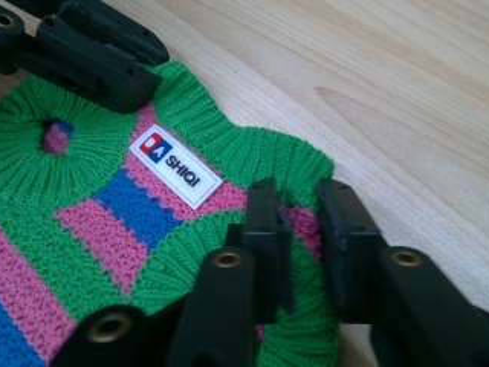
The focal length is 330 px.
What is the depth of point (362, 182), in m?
0.12
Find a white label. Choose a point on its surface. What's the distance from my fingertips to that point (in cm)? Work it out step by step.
Where the fingertips would meet: at (296, 202), depth ≈ 11.2 cm
White label: at (171, 162), depth ≈ 10.6 cm
Ahead = object depth − fingertip depth = 10.6 − 11.2 = -0.6 cm
Right of the fingertips ≈ -4.0 cm
Down from the fingertips ≈ -1.3 cm
Distance = √(ahead² + right² + down²) = √((-0.6)² + (-4.0)² + (-1.3)²) = 4.2 cm
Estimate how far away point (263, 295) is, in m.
0.07
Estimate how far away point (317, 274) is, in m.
0.09
